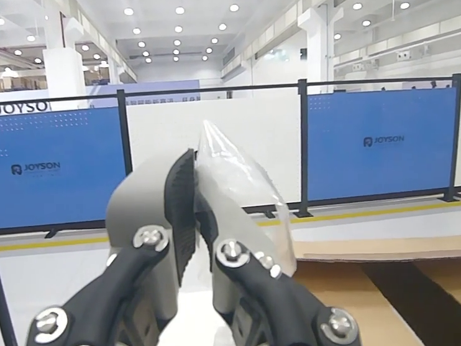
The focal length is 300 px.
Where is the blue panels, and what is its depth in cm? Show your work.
Location: (383, 170)
Edges: (378, 90), (384, 195)
Size in pixels = sqrt((384 - 378)^2 + (195 - 90)^2) = 105 px
Physical size: about 91.2 cm
Distance = focal length * physical size / size in pixels = 300 * 91.2 / 105 = 260.6 cm
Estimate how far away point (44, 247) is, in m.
2.27
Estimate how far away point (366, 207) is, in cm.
262.8
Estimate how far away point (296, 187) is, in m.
2.57
